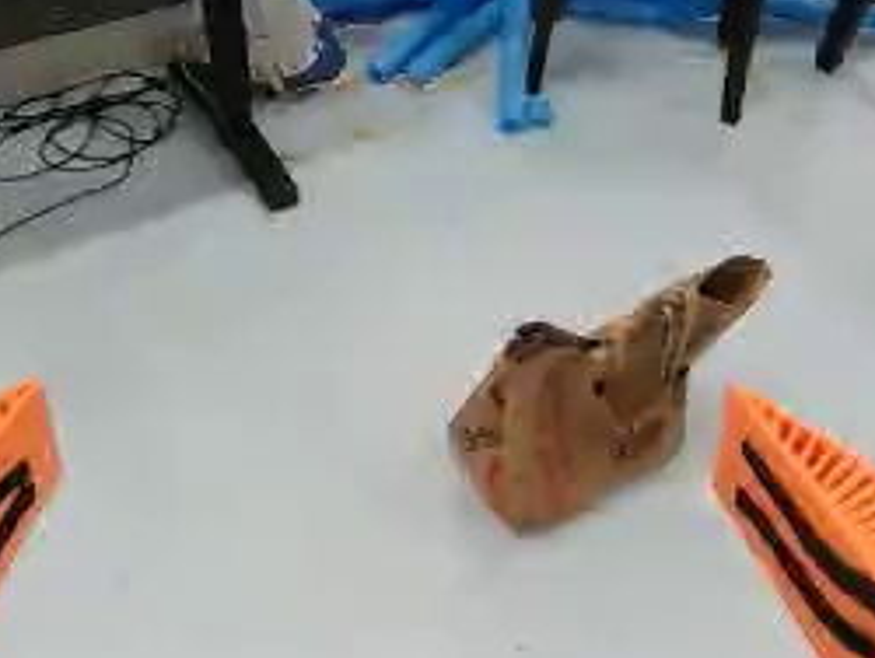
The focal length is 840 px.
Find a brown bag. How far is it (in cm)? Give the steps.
Position in the image: (575, 414)
Opposite edges: (467, 467), (757, 296)
Apparent size = √((757 − 467)² + (467 − 296)²) = 337 px
Actual size ≈ 42.8 cm
Depth = focal length × actual size / apparent size = 840 × 42.8 / 337 = 106.7 cm
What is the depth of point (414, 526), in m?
1.09
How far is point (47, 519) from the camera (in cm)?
108.8
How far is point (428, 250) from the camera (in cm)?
148.6
